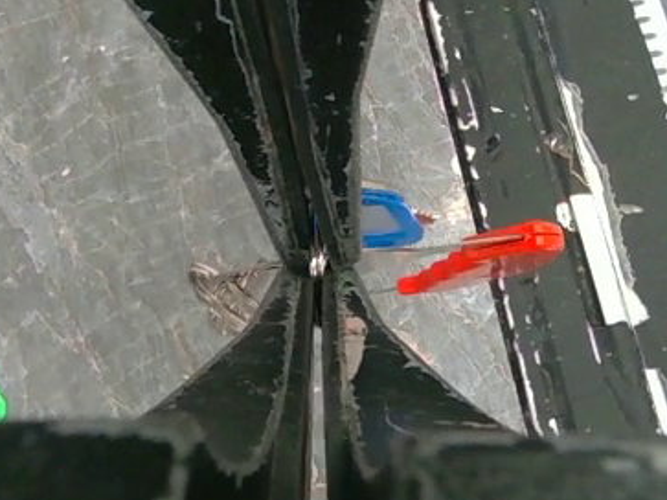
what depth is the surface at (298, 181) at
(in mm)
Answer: around 116 mm
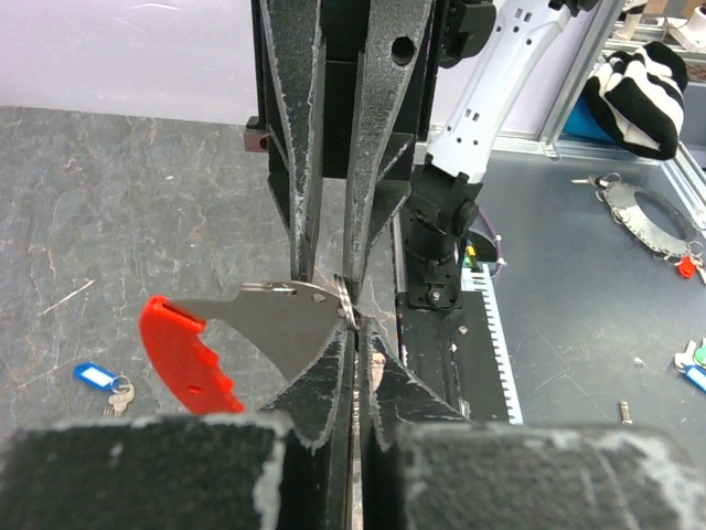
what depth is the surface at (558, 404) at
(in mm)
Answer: around 528 mm
